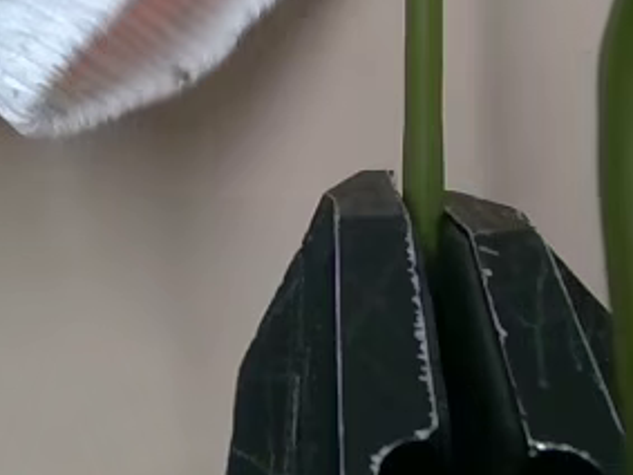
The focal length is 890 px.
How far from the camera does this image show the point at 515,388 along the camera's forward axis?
0.06 meters

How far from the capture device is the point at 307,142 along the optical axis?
0.484 ft

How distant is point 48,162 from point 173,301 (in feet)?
0.10

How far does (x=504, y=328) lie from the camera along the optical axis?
0.219 ft

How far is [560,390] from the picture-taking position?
63mm

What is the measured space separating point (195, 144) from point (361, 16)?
3.5cm

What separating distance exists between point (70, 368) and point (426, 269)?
91mm

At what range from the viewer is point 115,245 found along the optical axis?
147mm

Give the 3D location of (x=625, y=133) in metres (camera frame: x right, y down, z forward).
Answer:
(0.021, -0.007, 0.059)

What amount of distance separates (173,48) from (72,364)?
0.176ft

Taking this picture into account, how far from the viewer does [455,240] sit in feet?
0.25

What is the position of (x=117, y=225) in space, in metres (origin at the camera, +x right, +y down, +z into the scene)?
(-0.033, -0.002, 0.147)

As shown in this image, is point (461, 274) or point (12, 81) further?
point (12, 81)

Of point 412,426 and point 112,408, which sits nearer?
point 412,426

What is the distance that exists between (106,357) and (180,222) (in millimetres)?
25

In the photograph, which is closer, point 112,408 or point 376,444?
point 376,444

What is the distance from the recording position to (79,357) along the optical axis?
0.481ft

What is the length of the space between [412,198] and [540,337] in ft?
0.07

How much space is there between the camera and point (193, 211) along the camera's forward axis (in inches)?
5.80

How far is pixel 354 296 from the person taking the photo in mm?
70

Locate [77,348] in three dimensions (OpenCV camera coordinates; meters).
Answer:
(-0.039, 0.018, 0.147)
